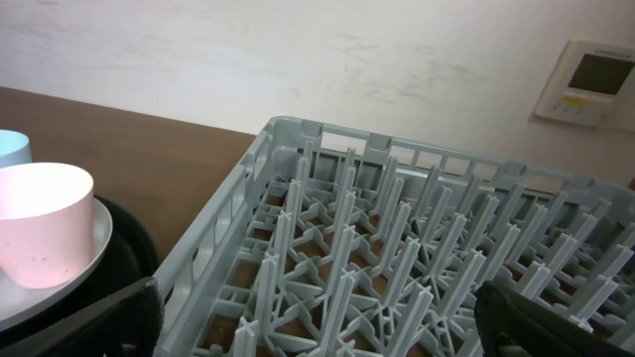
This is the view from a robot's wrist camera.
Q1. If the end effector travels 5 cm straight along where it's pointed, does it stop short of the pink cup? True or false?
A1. True.

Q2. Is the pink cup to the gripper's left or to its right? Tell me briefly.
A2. To bring the tool in line with the pink cup, nudge it left.

